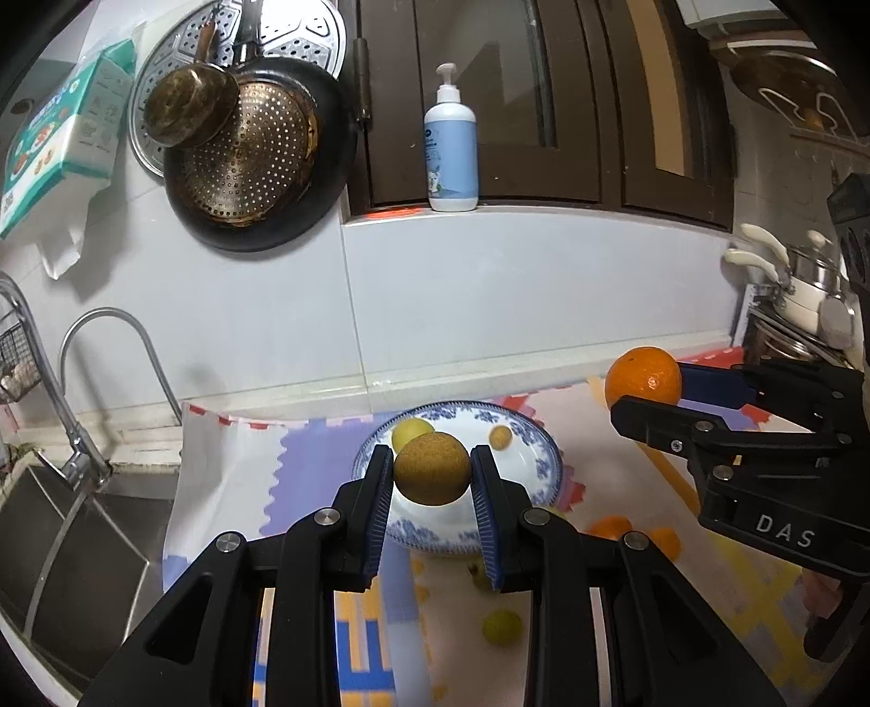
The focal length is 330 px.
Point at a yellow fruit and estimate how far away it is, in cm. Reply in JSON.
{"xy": [433, 467], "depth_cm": 10.4}
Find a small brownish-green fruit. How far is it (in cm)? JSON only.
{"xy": [503, 627], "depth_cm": 17.5}
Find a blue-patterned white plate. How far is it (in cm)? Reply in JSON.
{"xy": [530, 460], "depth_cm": 33.9}
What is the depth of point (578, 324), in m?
0.43
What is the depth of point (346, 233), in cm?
33.6
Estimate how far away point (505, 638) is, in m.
0.17
